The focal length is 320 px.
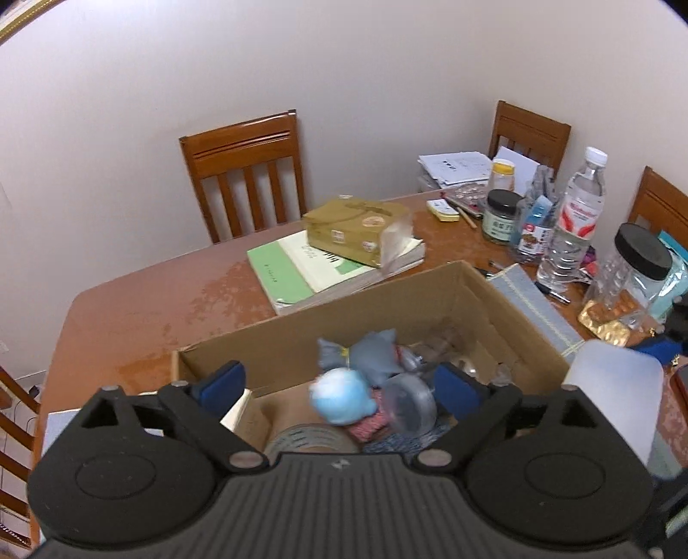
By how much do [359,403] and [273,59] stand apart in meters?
1.013

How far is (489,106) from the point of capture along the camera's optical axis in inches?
44.27

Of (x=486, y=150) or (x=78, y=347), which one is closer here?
(x=78, y=347)

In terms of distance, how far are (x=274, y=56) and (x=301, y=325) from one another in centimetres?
93.8

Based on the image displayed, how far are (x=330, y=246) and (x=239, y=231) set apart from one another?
688 millimetres

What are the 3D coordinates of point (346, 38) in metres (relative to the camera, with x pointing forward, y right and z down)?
(0.825, 0.019, -0.831)

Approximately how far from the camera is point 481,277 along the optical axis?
28.1cm

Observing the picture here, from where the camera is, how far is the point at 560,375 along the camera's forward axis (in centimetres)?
20.7

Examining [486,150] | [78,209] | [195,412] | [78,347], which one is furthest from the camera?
[486,150]

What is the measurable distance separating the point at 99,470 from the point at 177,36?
1.088m

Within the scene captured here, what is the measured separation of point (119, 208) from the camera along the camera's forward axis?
884 mm

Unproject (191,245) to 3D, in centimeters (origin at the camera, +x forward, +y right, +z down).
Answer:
(108.1, -54.6, -16.2)

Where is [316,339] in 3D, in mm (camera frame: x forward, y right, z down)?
(291, -23, 46)

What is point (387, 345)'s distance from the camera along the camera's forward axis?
0.276m

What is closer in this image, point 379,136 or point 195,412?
point 195,412

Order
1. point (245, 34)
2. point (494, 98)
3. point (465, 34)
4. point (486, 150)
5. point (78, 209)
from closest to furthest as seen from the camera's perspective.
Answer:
1. point (245, 34)
2. point (78, 209)
3. point (465, 34)
4. point (494, 98)
5. point (486, 150)

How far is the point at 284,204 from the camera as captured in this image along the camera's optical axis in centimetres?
107.6

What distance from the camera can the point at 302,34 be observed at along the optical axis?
0.775 m

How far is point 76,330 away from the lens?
0.411 m

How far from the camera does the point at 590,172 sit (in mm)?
297

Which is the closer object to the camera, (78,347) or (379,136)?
(78,347)

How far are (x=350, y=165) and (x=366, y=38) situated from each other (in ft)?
1.613

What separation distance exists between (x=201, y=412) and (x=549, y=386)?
0.865ft
